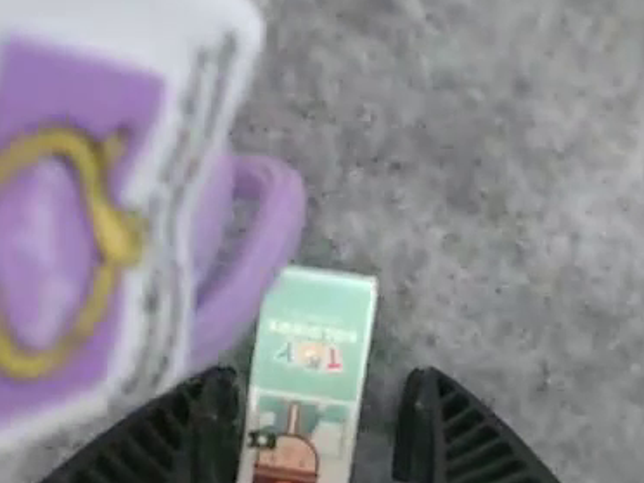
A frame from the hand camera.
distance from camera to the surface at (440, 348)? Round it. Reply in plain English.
The camera's distance to the surface at (440, 348) comes out to 12 cm.
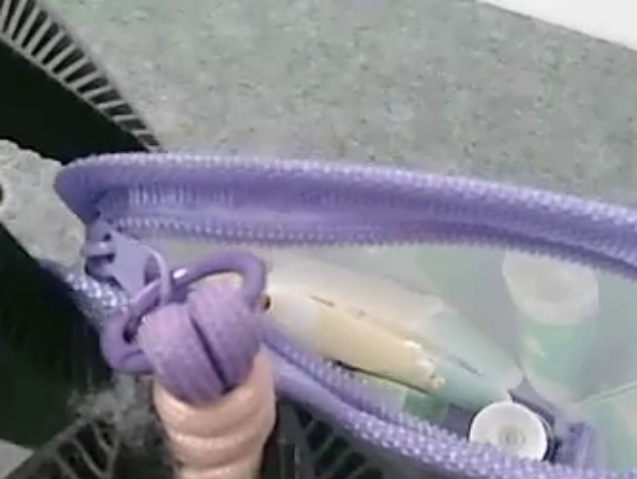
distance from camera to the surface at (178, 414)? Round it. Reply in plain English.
The camera's distance to the surface at (178, 414) comes out to 12 cm.
